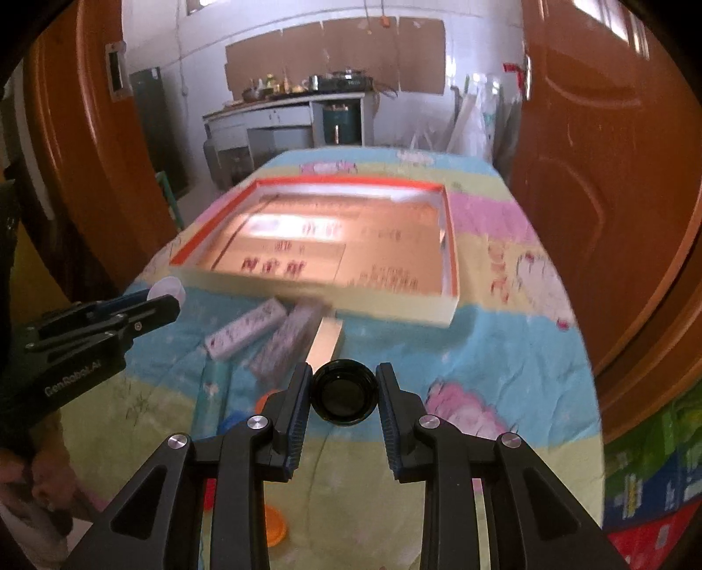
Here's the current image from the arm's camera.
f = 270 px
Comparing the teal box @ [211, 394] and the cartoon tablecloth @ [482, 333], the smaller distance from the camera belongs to the teal box.
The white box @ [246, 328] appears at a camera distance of 0.218 meters.
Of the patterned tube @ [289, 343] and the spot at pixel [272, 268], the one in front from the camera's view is the patterned tube @ [289, 343].
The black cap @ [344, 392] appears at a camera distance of 0.110 meters.
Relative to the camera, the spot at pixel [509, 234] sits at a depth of 0.312 meters.
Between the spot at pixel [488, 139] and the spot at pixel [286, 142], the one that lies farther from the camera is the spot at pixel [286, 142].
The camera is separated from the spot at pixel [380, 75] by 1.474 meters.
